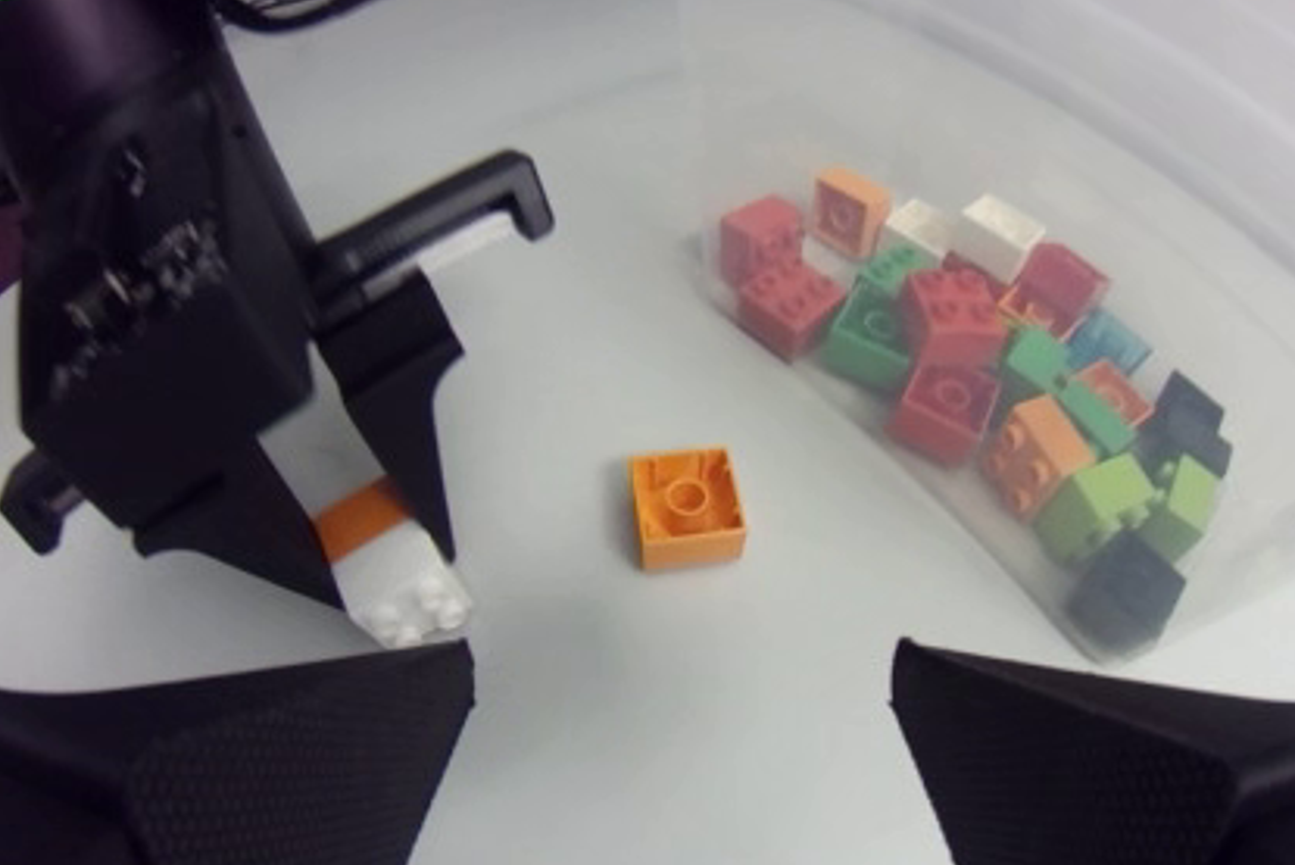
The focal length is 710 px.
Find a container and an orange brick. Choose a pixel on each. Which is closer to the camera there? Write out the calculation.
Container: at (1050, 92), depth ≈ 11.3 cm
Orange brick: at (681, 482), depth ≈ 22.1 cm
Comparison: 11.3 < 22.1
Closer to the camera: container
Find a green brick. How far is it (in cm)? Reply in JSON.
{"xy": [1099, 507], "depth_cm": 17.5}
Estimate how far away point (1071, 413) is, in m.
0.17
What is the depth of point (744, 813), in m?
0.18
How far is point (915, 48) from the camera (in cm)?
13.4
